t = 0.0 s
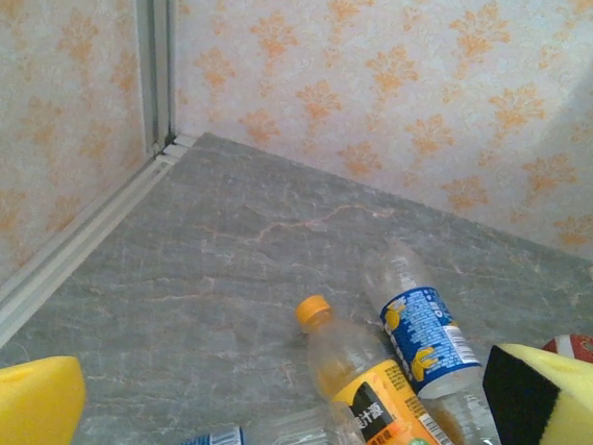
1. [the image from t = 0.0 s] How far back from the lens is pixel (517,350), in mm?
86mm.
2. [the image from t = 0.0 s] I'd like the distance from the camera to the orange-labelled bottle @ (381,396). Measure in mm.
294mm.
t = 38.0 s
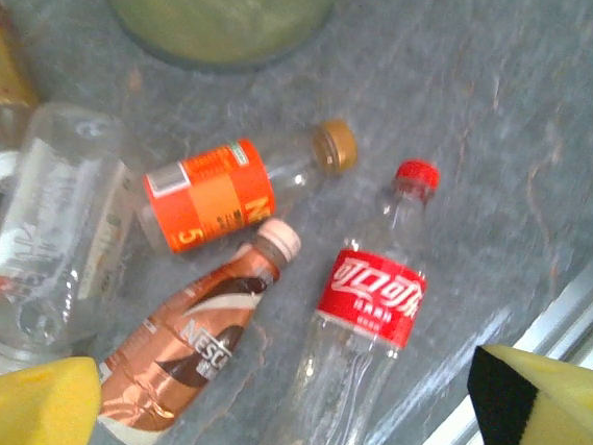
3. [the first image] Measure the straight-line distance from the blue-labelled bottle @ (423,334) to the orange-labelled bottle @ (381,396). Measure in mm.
75mm.
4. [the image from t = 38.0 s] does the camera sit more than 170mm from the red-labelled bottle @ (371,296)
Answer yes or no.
Yes.
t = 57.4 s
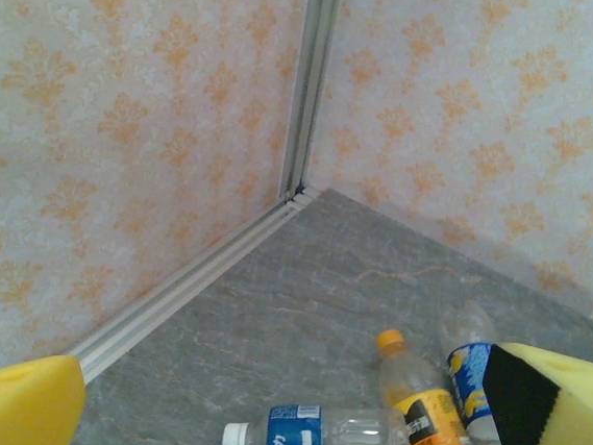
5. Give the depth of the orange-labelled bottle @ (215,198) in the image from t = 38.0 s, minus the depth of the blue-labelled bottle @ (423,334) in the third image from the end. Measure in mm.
-87mm.
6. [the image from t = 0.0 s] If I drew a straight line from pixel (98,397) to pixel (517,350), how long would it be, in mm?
317mm.
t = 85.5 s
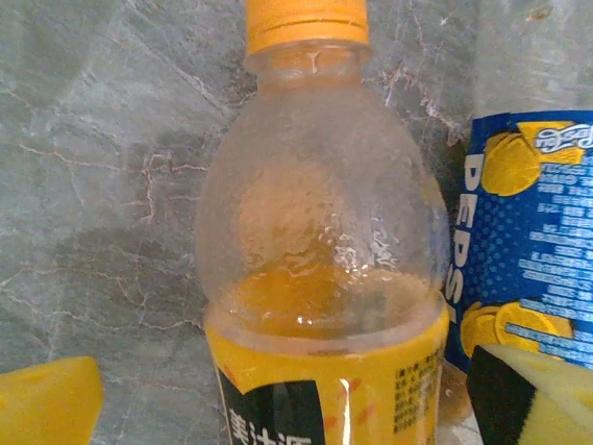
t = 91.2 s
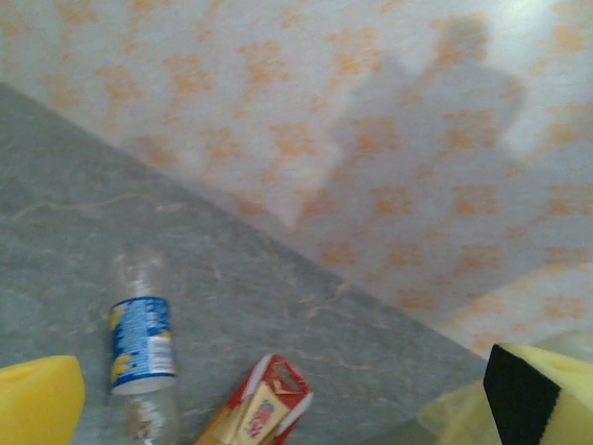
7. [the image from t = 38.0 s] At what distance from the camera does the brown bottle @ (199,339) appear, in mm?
241mm.
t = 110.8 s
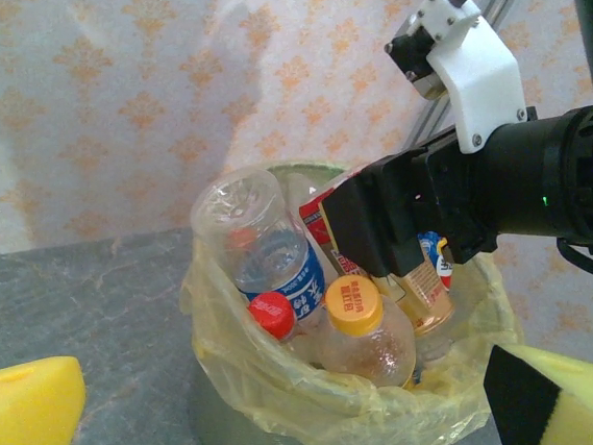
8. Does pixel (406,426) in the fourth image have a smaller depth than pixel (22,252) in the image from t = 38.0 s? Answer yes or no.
Yes.
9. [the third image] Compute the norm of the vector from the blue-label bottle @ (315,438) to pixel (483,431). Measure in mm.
168mm.
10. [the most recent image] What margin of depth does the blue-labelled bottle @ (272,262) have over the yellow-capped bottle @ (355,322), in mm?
68mm.
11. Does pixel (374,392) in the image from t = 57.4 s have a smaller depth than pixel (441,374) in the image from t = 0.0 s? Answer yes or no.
No.
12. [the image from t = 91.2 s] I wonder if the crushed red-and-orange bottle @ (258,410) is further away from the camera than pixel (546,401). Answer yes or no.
Yes.
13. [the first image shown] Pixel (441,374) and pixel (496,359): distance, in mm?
259mm.
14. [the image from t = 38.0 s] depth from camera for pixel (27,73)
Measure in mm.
302mm.
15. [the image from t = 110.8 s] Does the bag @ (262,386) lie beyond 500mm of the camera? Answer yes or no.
No.
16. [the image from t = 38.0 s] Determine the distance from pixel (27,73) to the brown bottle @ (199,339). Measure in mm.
245mm.
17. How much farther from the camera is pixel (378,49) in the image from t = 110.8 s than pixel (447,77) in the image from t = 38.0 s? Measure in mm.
295mm.
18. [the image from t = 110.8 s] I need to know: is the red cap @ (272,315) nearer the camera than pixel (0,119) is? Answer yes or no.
Yes.
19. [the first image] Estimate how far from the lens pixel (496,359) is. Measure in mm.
91mm.
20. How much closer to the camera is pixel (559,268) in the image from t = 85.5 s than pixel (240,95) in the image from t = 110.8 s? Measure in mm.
474mm.
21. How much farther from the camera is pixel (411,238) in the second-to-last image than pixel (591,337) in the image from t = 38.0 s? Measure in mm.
230mm.
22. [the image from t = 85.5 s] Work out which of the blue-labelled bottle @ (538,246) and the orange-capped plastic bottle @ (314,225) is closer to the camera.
The orange-capped plastic bottle.
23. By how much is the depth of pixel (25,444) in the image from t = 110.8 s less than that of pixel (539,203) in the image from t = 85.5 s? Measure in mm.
36mm.
